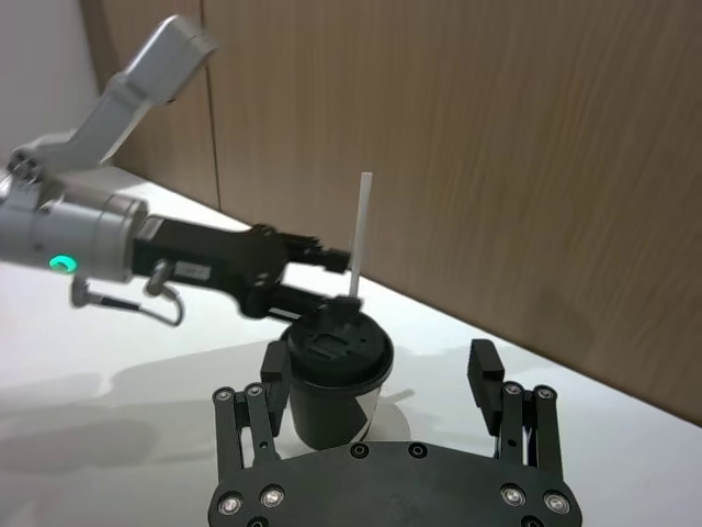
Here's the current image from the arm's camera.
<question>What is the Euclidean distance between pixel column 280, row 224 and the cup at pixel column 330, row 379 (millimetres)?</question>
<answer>442 mm.</answer>
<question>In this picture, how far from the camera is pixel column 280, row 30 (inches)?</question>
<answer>21.8 in.</answer>
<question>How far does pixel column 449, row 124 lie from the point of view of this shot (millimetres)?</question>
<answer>459 mm.</answer>
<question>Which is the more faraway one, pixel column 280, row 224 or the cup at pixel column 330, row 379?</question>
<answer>Pixel column 280, row 224.</answer>
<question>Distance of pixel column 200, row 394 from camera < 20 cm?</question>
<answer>No.</answer>
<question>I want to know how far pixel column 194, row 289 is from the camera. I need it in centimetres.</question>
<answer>52.7 cm.</answer>
